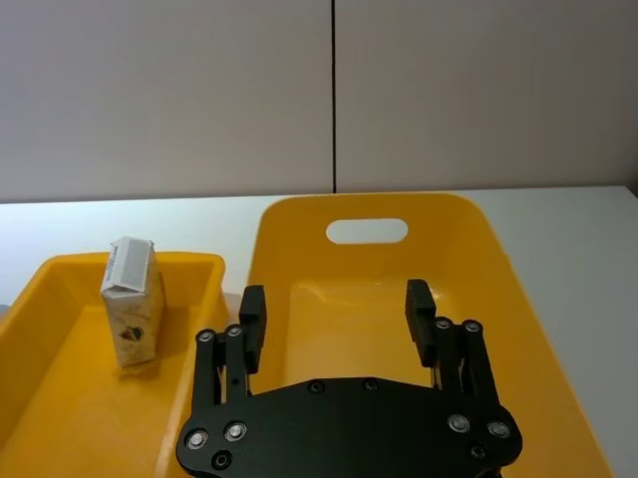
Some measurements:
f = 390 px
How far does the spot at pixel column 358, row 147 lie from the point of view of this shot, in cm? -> 52.8 cm.
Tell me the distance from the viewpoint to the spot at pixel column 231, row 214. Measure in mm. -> 536 mm.
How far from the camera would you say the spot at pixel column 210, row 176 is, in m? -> 0.550 m.
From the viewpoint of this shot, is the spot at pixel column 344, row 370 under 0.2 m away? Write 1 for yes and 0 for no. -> 0
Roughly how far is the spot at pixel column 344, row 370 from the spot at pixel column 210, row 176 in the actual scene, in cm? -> 33.2 cm.
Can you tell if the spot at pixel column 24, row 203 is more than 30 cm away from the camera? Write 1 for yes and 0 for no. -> 1
